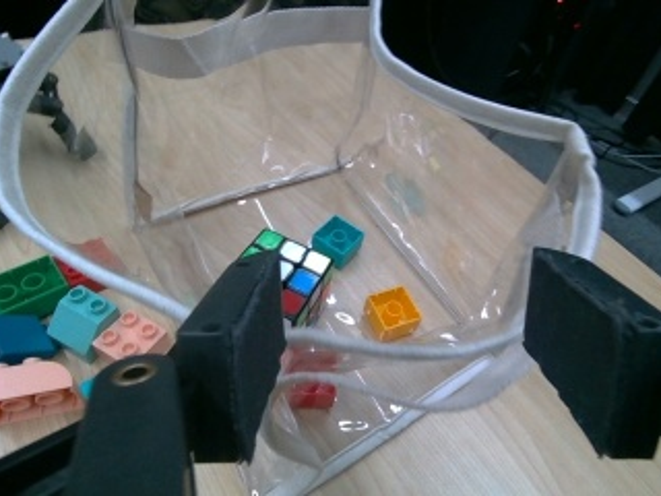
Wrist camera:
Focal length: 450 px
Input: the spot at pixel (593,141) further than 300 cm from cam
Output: no
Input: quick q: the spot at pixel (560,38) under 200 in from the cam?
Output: yes
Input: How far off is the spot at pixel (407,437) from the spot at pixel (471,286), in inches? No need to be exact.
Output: about 6 in
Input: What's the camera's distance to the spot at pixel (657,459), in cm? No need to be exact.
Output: about 30 cm
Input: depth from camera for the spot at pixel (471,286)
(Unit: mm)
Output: about 382 mm
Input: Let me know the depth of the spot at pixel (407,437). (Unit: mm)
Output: about 293 mm
